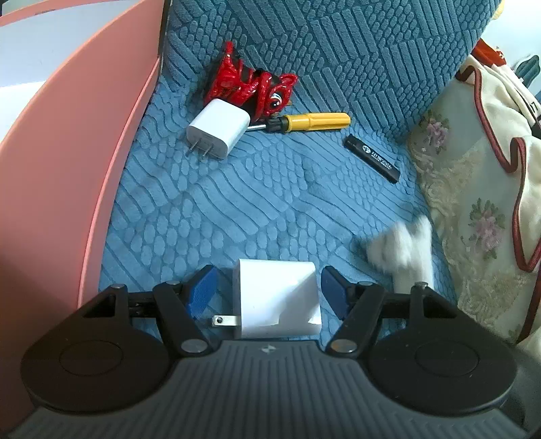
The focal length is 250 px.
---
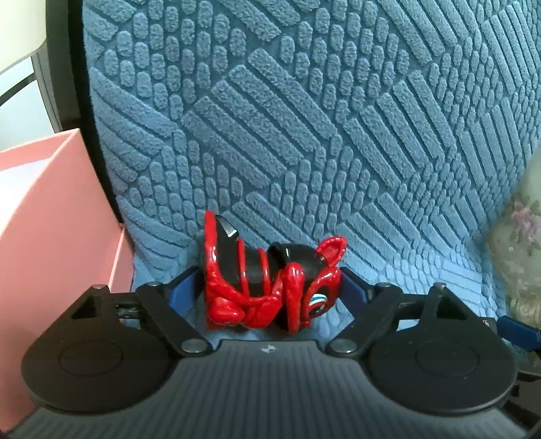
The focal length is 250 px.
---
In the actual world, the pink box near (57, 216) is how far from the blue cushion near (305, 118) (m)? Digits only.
0.137
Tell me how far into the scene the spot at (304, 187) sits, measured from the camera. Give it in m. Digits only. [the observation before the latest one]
0.234
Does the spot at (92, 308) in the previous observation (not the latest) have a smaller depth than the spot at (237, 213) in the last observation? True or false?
true
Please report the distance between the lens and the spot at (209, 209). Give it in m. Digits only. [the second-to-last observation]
0.191
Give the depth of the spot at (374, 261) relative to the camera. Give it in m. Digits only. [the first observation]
0.206
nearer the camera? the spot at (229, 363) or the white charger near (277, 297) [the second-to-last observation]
spot at (229, 363)
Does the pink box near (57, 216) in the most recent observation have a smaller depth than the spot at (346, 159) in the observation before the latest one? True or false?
true
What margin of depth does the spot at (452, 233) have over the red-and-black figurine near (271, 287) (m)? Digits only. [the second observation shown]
0.071
